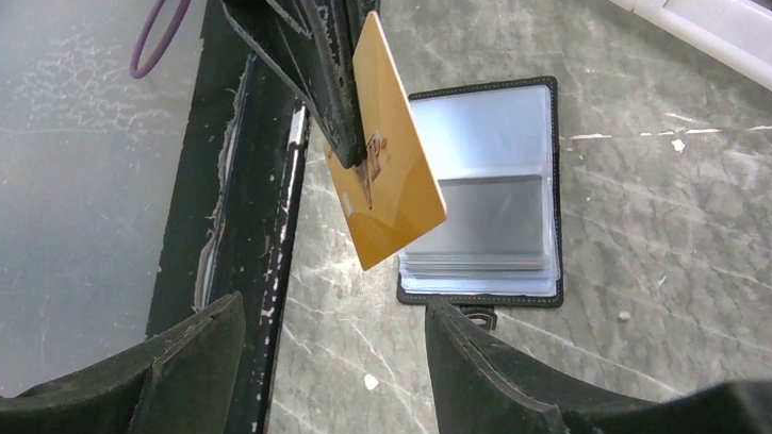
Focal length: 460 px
Do I correct left or right to get aligned with the gold-tan credit card at (389, 192)?
=> Right
Sideways move to line up with the card holder at (482, 263), please. (in inches)
=> Right: 3.5in
Please tell me the depth of the card holder at (482, 263) as seen from the camera. (in inches)
=> Roughly 11.5in
Project the fingertip-to-gold-tan credit card at (389, 192) vector onto the approach axis: how long is it in inches?
=> Roughly 0.6in
